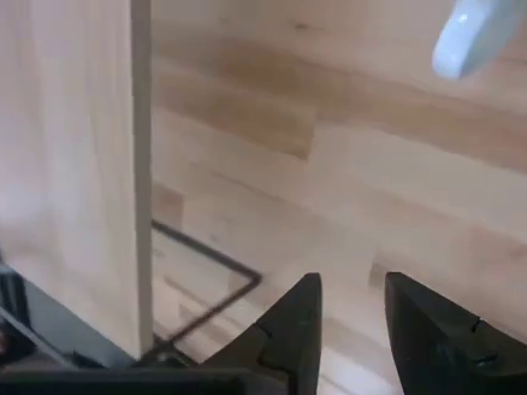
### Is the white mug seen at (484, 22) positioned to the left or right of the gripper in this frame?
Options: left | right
right

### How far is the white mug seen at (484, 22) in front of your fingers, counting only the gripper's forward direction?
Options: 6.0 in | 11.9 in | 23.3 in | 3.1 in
3.1 in

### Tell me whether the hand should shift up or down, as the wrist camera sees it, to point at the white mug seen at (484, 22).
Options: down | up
up

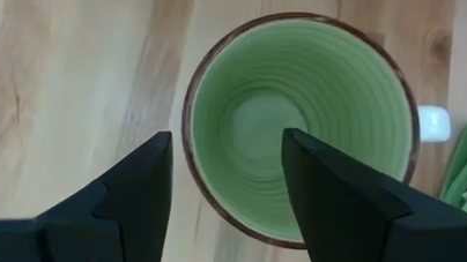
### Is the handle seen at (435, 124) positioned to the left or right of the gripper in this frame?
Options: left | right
right

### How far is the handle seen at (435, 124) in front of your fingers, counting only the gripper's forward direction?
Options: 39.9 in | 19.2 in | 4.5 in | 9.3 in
4.5 in

